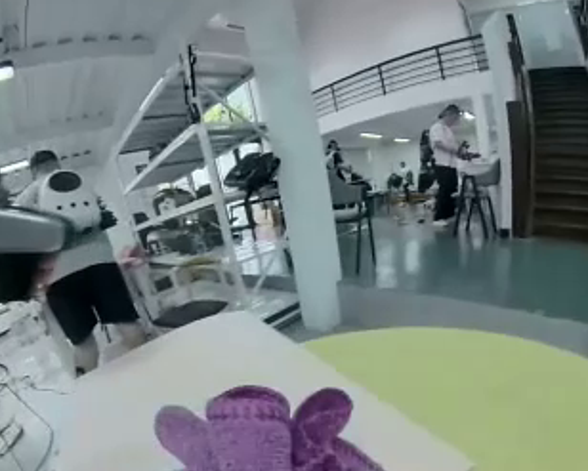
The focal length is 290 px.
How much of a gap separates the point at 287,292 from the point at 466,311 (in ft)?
4.57

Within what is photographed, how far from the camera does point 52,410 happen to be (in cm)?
133.2

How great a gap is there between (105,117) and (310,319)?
4.21 m

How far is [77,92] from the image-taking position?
9.965ft

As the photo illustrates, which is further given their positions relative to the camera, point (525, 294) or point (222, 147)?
point (222, 147)

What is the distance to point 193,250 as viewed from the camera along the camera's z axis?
7.678 ft

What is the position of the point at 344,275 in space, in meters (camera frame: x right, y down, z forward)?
(0.382, 0.290, 2.151)

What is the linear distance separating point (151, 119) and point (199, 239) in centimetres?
109.4

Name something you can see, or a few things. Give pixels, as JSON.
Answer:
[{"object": "board", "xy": [178, 380]}]

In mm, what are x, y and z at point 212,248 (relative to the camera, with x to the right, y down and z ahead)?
(-687, 96, 2424)

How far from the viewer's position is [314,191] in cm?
187.8

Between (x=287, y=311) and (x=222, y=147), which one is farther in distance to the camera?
(x=222, y=147)

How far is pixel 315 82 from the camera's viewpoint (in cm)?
777.5

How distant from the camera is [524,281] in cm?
152.4

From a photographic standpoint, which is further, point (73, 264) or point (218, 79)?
point (218, 79)

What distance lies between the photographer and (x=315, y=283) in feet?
6.36

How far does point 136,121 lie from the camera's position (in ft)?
7.23

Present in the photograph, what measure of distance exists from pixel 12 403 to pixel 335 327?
107.99 inches
